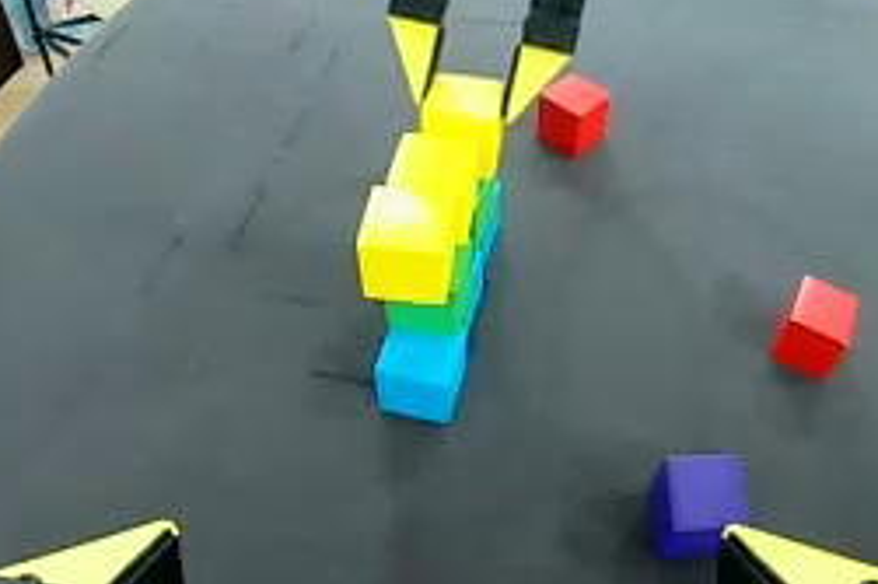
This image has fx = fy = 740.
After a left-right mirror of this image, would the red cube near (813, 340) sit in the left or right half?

left

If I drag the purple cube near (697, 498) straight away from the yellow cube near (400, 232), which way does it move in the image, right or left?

right

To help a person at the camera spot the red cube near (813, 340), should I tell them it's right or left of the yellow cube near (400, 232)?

right

